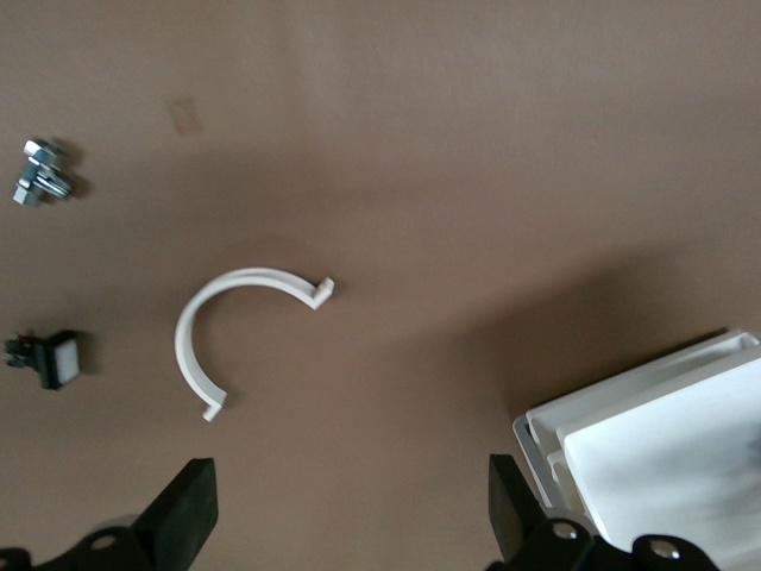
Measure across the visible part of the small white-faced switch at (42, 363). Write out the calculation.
Physical size: about 4.9 cm
Edges: (40, 338), (45, 388)
Apparent size = sqrt((45 - 40)^2 + (388 - 338)^2) = 50 px
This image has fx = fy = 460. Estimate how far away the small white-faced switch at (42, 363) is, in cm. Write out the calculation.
Depth = focal length * physical size / apparent size = 460 * 4.9 / 50 = 45.1 cm
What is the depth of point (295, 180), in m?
0.415
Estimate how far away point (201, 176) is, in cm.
40.8
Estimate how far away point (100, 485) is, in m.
0.524
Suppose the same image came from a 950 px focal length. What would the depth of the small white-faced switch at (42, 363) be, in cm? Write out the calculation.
Depth = focal length * physical size / apparent size = 950 * 4.9 / 50 = 93.1 cm
